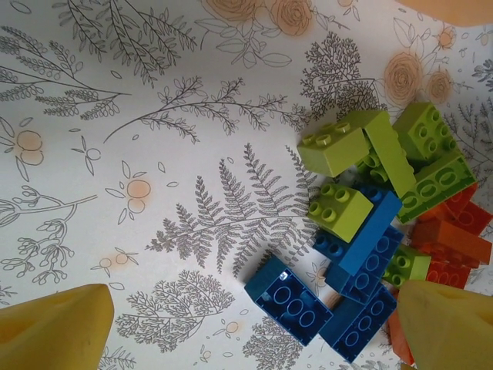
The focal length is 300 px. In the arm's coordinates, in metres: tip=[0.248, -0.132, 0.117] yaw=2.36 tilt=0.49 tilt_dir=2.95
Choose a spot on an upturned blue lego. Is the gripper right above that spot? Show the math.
Upturned blue lego: at (294, 299)
Spot straight below the gripper: (186, 213)
Gap right in the image ≈ 0.067 m
Gap up in the image ≈ -0.065 m
Image right, in the arm's axes = (cos(yaw), sin(yaw)) = (cos(2.36), sin(2.36)) = (-0.710, 0.704)
Image up, in the arm's axes = (-sin(yaw), cos(yaw)) = (-0.704, -0.710)
Move = gap right · image right + gap up · image up = 0.067 · (-0.710, 0.704) + (-0.065) · (-0.704, -0.710) = (-0.002, 0.093) m
Target = tip + move = (0.248, -0.132) + (-0.002, 0.093) = (0.246, -0.039) m
Distance to move = √((-0.002)² + 0.093²) = 0.093 m
Lined up (within 0.02 m)? 0.093 ≥ 0.02, so no
